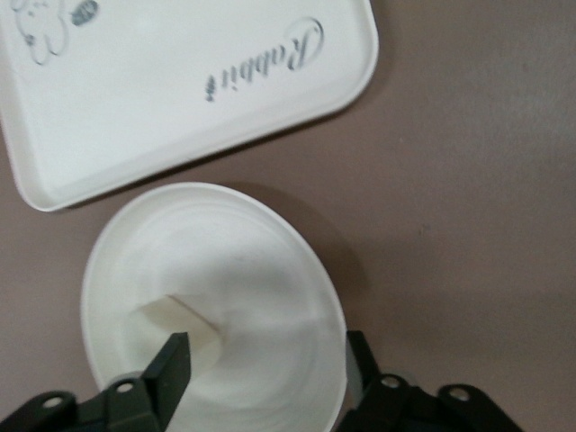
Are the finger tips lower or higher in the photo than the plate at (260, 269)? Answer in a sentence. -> In the photo, the finger tips appear lower than the plate at (260, 269).
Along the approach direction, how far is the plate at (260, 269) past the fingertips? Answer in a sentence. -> The forward distance from the fingertips along the approach axis to the plate at (260, 269) is 2.2 in.
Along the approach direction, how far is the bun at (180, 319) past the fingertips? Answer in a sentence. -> The forward distance from the fingertips along the approach axis to the bun at (180, 319) is 2.4 in.
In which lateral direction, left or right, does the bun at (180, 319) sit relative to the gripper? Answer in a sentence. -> To line up with the bun at (180, 319), the gripper must shift left.
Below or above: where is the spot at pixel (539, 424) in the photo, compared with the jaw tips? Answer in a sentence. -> In the photo, the spot at pixel (539, 424) is below the jaw tips.
